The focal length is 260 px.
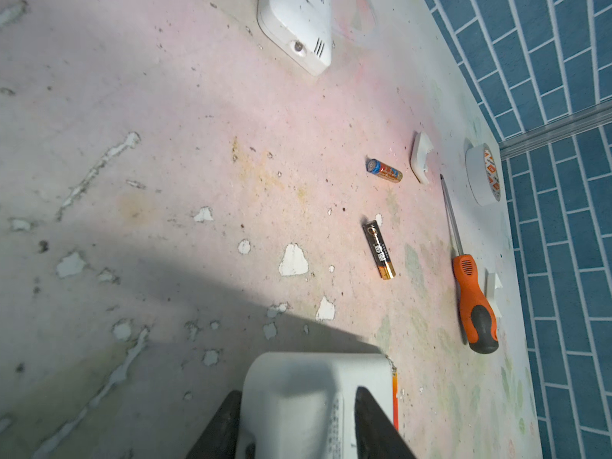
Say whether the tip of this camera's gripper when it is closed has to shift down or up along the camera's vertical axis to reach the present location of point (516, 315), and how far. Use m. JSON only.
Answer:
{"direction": "down", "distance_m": 0.100}

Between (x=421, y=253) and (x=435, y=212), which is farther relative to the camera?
(x=435, y=212)

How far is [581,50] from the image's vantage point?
1.709ft

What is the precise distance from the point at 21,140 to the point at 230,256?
0.076 metres

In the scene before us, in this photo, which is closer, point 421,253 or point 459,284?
point 421,253

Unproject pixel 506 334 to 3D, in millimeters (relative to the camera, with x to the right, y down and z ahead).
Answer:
(335, 165, 431)

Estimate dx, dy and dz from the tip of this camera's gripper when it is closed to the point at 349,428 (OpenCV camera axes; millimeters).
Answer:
(20, 11, 2)

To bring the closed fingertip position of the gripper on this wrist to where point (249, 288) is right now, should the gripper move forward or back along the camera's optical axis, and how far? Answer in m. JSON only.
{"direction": "forward", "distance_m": 0.032}

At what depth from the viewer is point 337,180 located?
188 mm

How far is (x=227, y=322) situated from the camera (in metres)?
0.111

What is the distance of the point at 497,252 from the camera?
488 millimetres

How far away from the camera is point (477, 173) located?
0.424 meters

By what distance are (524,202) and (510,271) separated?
0.787 ft

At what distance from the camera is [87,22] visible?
3.96 inches

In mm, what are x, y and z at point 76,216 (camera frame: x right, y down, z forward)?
(-77, -4, 84)

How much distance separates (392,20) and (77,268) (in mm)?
384

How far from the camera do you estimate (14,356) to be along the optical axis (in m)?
0.067

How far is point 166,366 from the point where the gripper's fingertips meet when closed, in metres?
0.049

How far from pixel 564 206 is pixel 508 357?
1.339ft

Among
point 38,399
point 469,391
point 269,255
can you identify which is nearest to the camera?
point 38,399

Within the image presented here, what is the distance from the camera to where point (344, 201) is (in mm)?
189

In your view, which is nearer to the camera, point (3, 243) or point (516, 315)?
point (3, 243)

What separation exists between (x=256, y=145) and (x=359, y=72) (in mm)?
154

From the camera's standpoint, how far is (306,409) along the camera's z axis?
0.256ft

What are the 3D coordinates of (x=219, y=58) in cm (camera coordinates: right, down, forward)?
(-4.6, -8.2, 13.9)

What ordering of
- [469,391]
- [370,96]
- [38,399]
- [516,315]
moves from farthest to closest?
[516,315] > [469,391] > [370,96] > [38,399]

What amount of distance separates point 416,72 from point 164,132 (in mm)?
346
